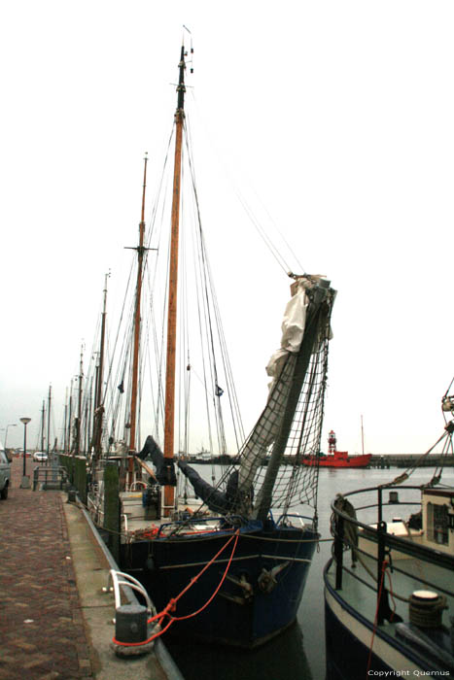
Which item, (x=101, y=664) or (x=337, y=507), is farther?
(x=337, y=507)

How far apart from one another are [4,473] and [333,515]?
563 inches

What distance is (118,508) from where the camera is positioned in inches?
496

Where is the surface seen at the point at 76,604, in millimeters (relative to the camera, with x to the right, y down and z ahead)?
(-1965, 3454, 6930)

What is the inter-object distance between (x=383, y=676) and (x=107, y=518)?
352 inches

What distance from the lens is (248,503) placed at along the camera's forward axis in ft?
35.0

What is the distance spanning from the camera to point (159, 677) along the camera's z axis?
15.8 ft

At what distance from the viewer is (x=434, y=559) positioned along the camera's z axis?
14.6 feet

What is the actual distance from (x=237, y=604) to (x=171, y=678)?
585cm

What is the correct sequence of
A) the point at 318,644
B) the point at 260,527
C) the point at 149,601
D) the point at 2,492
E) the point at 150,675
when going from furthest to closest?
the point at 2,492 → the point at 318,644 → the point at 260,527 → the point at 149,601 → the point at 150,675

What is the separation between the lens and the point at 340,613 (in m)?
6.19

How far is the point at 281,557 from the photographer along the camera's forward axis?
1054cm

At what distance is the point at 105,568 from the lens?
356 inches

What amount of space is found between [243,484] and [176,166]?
943 cm

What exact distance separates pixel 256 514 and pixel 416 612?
557cm

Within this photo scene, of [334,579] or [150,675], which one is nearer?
[150,675]

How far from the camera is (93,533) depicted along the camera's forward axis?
40.3 ft

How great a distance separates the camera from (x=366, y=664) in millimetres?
5297

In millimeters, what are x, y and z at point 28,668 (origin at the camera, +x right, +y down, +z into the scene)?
(-1818, 3016, 4871)

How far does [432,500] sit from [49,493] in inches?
789

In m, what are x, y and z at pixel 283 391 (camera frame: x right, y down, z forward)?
(1.10, 0.99, 10.33)

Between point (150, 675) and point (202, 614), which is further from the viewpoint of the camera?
point (202, 614)

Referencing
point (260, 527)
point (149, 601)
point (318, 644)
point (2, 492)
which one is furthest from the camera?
point (2, 492)
